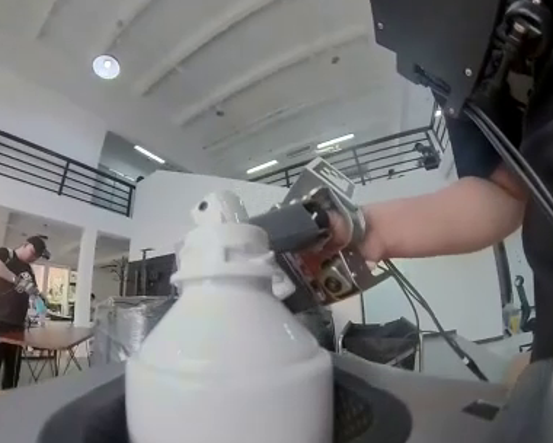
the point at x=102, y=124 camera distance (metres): 4.40
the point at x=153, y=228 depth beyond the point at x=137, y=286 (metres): 0.99
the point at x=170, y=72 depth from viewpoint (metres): 4.92
